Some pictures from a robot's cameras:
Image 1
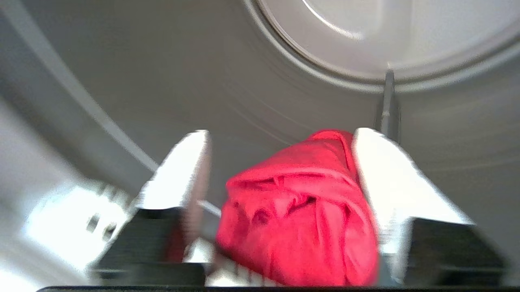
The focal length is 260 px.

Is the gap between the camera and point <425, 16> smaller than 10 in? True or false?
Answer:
False.
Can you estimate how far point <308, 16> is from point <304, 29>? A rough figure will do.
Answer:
~1 in
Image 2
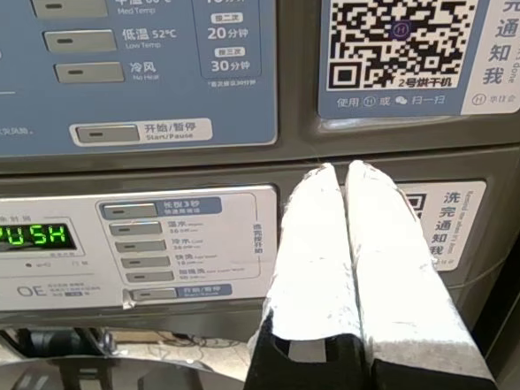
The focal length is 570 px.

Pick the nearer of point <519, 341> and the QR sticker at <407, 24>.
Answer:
The QR sticker at <407, 24> is closest.
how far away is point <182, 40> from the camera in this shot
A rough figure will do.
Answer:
9 in from the camera.
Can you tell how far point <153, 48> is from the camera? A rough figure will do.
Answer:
9 in from the camera.
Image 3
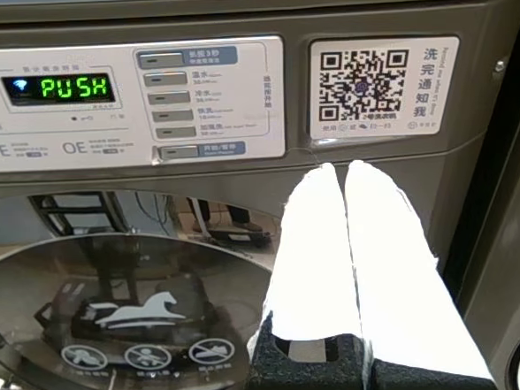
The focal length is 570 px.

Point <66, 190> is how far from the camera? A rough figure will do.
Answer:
Roughly 18 in from the viewpoint.
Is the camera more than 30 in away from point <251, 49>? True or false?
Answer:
False.
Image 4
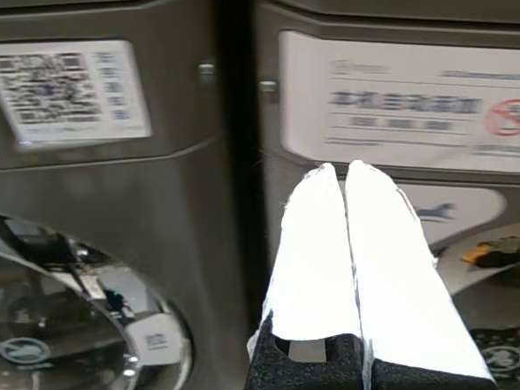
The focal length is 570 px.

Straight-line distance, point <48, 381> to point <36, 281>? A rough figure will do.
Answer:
About 8 in apart.
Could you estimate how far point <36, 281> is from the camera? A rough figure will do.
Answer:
23 in from the camera.
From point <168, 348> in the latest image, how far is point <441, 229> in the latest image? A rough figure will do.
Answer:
Just about 14 in.
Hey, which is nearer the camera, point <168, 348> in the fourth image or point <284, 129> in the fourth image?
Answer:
That's point <284, 129> in the fourth image.
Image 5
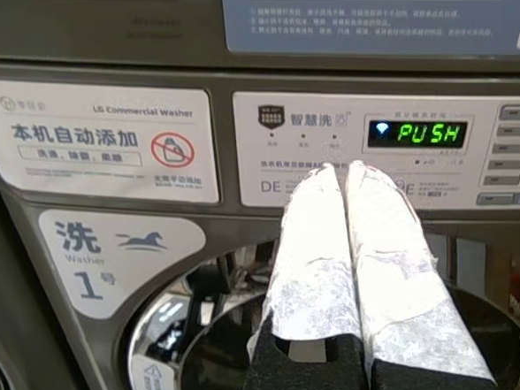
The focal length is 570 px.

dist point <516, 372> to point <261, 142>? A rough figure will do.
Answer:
Roughly 16 in in a straight line.
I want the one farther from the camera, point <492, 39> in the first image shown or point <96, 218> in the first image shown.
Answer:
That would be point <492, 39> in the first image shown.
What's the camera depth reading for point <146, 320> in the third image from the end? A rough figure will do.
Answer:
Roughly 24 in.
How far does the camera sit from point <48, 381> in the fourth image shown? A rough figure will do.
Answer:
Somewhere near 29 in.
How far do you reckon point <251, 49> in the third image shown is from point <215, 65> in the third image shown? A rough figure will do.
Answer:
It's about 1 in.
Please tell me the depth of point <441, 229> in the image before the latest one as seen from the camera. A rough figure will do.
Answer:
Roughly 18 in from the viewpoint.
